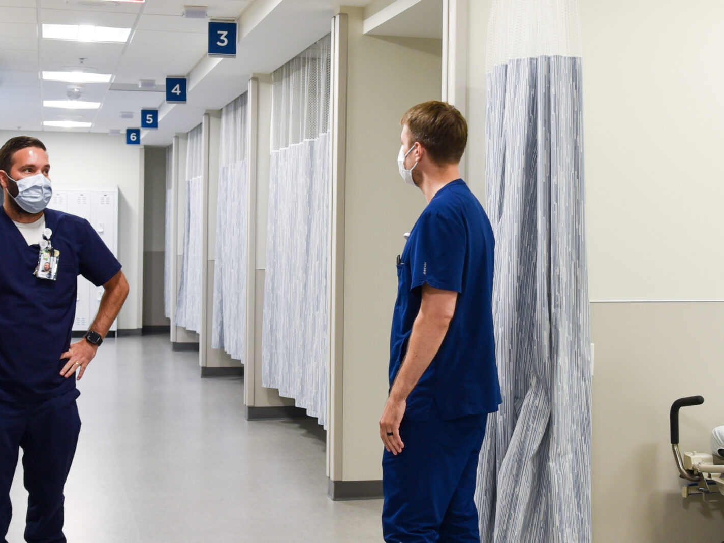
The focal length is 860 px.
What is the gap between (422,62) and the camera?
4588 mm

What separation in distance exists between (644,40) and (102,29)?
13.0 ft

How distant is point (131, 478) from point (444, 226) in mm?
2964

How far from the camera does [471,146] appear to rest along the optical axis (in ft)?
10.9

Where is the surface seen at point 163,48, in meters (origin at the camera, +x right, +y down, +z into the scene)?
(-1.49, -1.69, 6.37)

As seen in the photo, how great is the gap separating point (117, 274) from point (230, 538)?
4.85 ft

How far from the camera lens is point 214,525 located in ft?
12.6

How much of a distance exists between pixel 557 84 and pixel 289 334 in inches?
128

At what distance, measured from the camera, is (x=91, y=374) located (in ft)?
26.7

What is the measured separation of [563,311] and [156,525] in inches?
82.5

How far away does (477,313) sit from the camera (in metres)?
2.36

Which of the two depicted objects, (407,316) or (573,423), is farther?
(573,423)

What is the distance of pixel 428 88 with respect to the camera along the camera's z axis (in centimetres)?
460

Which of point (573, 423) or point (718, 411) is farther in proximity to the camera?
point (718, 411)

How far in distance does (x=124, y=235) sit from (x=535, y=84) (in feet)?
31.9

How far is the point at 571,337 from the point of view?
2.78 metres

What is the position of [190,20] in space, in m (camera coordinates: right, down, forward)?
(-1.12, -1.65, 5.56)

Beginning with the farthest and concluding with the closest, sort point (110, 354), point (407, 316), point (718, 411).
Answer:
point (110, 354) → point (718, 411) → point (407, 316)

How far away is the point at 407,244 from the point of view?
7.91ft

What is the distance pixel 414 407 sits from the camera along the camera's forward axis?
230 cm

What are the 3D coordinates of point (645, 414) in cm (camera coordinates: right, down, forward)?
(98, 50, 316)

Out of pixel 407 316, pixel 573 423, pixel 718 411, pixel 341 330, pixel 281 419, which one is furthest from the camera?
pixel 281 419

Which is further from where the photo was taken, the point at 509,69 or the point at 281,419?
the point at 281,419
